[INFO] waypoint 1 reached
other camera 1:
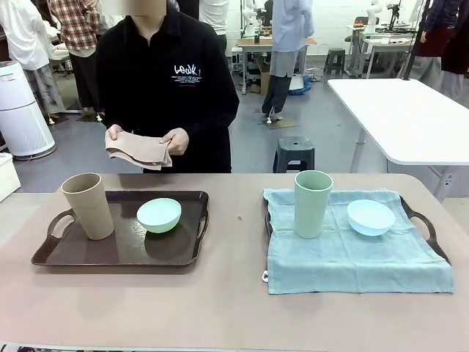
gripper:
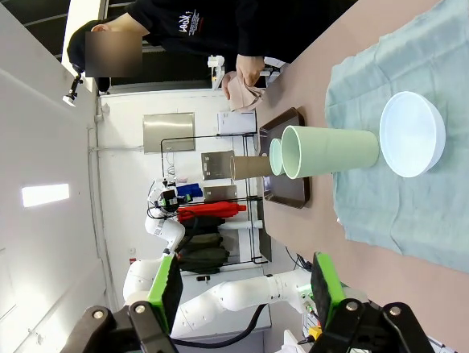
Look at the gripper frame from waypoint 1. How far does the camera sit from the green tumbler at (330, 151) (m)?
I'd estimate 0.43m.
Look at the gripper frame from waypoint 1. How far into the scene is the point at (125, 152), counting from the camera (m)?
The camera is 4.25m from the point at (125, 152).
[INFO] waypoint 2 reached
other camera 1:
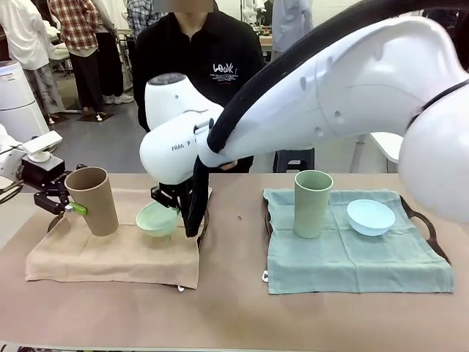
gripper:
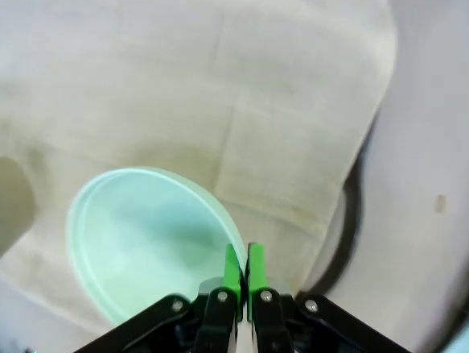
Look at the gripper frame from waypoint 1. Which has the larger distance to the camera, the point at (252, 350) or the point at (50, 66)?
That would be the point at (252, 350).
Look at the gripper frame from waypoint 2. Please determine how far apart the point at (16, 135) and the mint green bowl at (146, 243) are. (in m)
Roughly 0.18m in a straight line.
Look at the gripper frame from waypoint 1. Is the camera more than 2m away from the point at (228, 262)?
yes
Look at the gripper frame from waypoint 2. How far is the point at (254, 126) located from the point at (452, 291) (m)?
0.25m or so.
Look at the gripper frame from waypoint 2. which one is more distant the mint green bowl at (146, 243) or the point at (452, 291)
I think the point at (452, 291).
